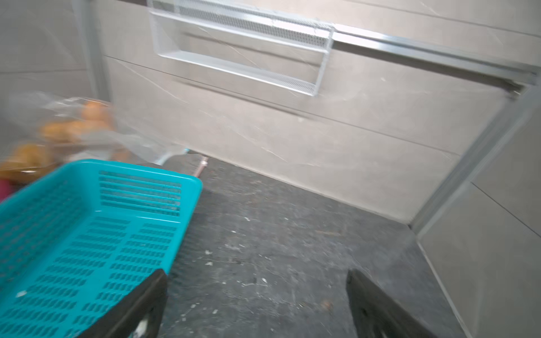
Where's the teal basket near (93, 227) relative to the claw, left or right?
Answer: To bring the tool in line with the teal basket near (93, 227), nudge it left.
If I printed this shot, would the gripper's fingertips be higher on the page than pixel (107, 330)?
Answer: Yes.
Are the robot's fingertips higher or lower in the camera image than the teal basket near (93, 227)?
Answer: In the camera image, the robot's fingertips appear lower than the teal basket near (93, 227).
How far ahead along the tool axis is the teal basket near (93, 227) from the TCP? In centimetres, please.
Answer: Depth-wise, along the approach, the teal basket near (93, 227) lies in front of the fingers by 22.4cm.
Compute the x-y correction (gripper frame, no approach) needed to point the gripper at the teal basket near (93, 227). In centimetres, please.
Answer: The in-plane displacement from the gripper axis to the teal basket near (93, 227) amounts to 33.7cm left and 17.6cm down.
